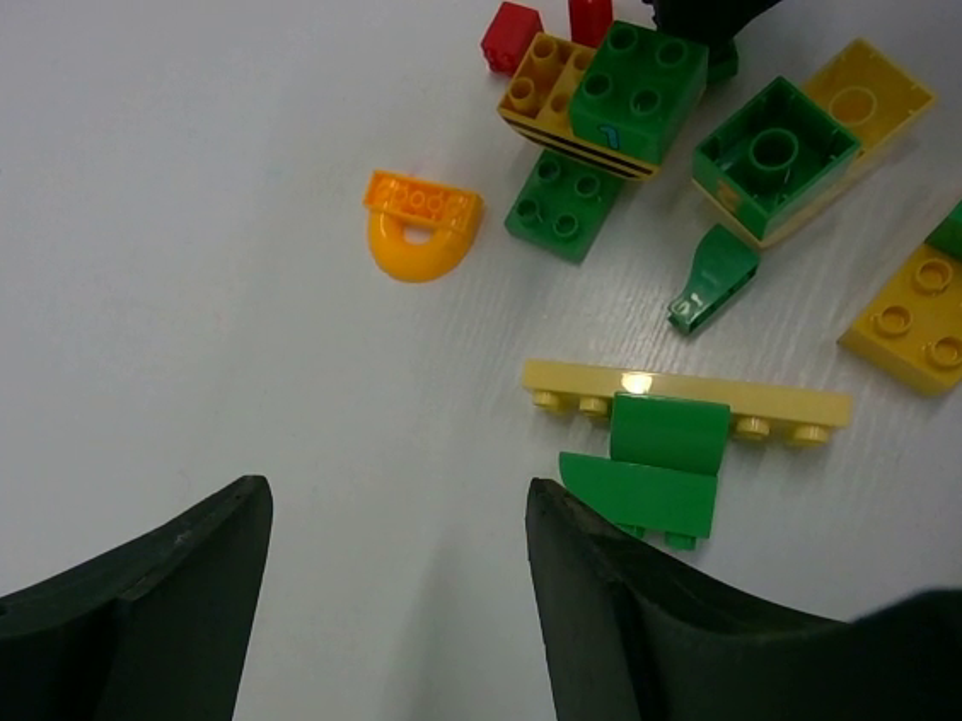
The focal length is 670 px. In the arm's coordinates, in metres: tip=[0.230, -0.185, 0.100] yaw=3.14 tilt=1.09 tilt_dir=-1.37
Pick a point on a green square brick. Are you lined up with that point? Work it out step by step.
Green square brick: at (782, 152)
Going straight down, the gripper lands at: (509, 505)
Offset right in the picture ~ 0.095 m
Offset up in the picture ~ 0.101 m
Picture right, in the arm's axes = (cos(yaw), sin(yaw)) = (cos(3.14), sin(3.14)) = (-1.000, 0.002)
Picture up, in the arm's axes = (-sin(yaw), cos(yaw)) = (-0.002, -1.000)
Move = offset right * picture right + offset up * picture up = 0.095 * (-1.000, 0.002) + 0.101 * (-0.002, -1.000) = (-0.095, -0.101) m
Goal = tip + move = (0.230, -0.185) + (-0.095, -0.101) = (0.135, -0.286) m
Length of the move = sqrt((-0.095)**2 + (-0.101)**2) = 0.139 m
Lined up (within 0.02 m)? 0.139 >= 0.02, so no
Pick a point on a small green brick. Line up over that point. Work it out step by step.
Small green brick: at (565, 200)
Going straight down, the gripper lands at: (509, 505)
Offset right in the picture ~ 0.027 m
Offset up in the picture ~ 0.110 m
Picture right, in the arm's axes = (cos(yaw), sin(yaw)) = (cos(3.14), sin(3.14)) = (-1.000, 0.002)
Picture up, in the arm's axes = (-sin(yaw), cos(yaw)) = (-0.002, -1.000)
Move = offset right * picture right + offset up * picture up = 0.027 * (-1.000, 0.002) + 0.110 * (-0.002, -1.000) = (-0.027, -0.110) m
Goal = tip + move = (0.230, -0.185) + (-0.027, -0.110) = (0.203, -0.295) m
Length of the move = sqrt((-0.027)**2 + (-0.110)**2) = 0.113 m
Lined up before the move (within 0.02 m)? 0.113 >= 0.02, so no
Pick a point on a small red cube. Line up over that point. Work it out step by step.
Small red cube: at (505, 43)
Going straight down, the gripper lands at: (509, 505)
Offset right in the picture ~ 0.009 m
Offset up in the picture ~ 0.175 m
Picture right, in the arm's axes = (cos(yaw), sin(yaw)) = (cos(3.14), sin(3.14)) = (-1.000, 0.002)
Picture up, in the arm's axes = (-sin(yaw), cos(yaw)) = (-0.002, -1.000)
Move = offset right * picture right + offset up * picture up = 0.009 * (-1.000, 0.002) + 0.175 * (-0.002, -1.000) = (-0.009, -0.175) m
Goal = tip + move = (0.230, -0.185) + (-0.009, -0.175) = (0.221, -0.360) m
Length of the move = sqrt((-0.009)**2 + (-0.175)**2) = 0.175 m
Lined up before the move (within 0.02 m)? 0.175 >= 0.02, so no
